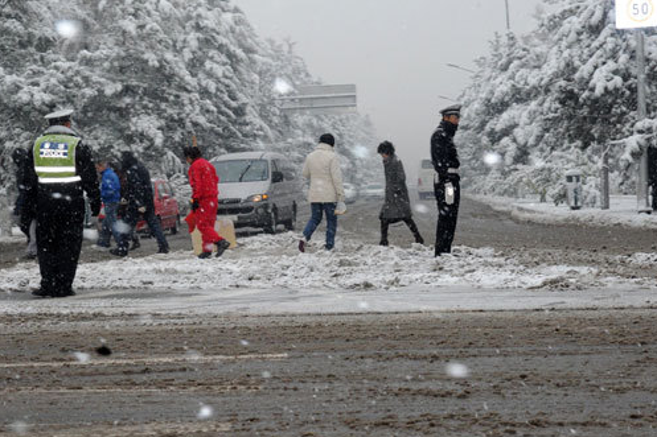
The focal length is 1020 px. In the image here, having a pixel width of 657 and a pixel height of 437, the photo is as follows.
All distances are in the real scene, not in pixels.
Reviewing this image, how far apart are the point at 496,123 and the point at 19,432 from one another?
46.2 metres

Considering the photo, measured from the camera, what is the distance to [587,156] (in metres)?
39.2

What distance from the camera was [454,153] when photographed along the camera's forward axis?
503 inches

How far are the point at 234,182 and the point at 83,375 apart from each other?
57.4 feet

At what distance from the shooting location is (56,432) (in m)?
4.38

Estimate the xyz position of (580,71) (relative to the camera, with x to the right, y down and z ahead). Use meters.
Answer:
(8.07, -4.69, 32.97)

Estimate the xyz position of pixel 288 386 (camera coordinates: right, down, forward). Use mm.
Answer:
(-208, 882, 5315)

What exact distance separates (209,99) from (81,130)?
10351 millimetres

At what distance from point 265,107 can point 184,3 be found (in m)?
23.6

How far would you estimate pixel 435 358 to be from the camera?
6109 mm

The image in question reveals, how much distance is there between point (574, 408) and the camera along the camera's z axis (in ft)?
15.3

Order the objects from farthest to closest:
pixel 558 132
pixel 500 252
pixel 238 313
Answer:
pixel 558 132
pixel 500 252
pixel 238 313

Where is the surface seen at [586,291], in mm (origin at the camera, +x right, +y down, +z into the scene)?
(2460, 696, 9791)

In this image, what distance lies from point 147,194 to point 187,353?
11727mm

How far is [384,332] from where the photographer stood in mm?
7360

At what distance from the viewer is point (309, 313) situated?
342 inches

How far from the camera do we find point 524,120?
43.9 meters

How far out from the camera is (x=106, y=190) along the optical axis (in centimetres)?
1845

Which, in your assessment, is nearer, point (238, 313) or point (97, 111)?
point (238, 313)

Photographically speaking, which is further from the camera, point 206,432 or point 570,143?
point 570,143

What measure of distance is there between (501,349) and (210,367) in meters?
1.84

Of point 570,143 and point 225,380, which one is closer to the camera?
point 225,380

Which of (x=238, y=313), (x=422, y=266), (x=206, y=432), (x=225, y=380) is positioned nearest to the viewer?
(x=206, y=432)
